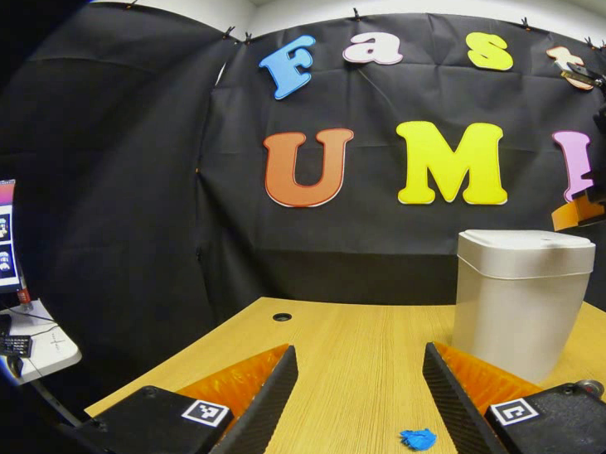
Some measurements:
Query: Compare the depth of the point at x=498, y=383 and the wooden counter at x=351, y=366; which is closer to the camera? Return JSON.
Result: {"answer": "point at x=498, y=383"}
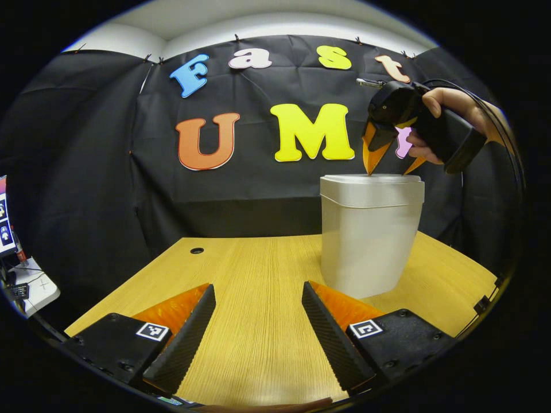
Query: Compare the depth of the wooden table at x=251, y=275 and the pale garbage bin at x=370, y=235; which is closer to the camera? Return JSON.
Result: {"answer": "pale garbage bin"}
